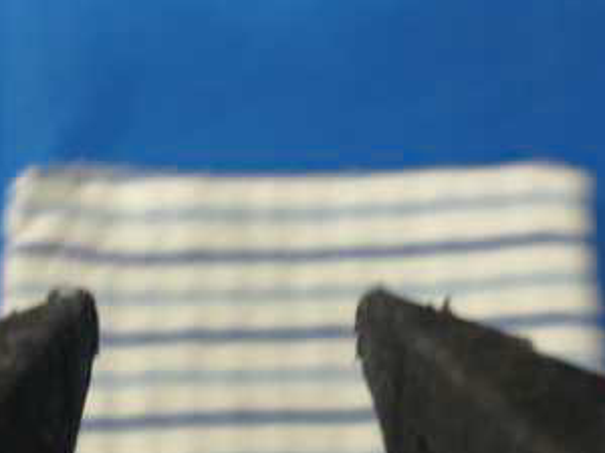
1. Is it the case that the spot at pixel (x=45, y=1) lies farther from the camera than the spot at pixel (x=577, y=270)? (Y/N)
Y
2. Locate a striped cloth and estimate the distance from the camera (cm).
(x=271, y=363), 39 cm
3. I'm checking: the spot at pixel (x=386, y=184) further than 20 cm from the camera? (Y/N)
Y
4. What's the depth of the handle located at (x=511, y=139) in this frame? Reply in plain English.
There isn't a handle in this view.
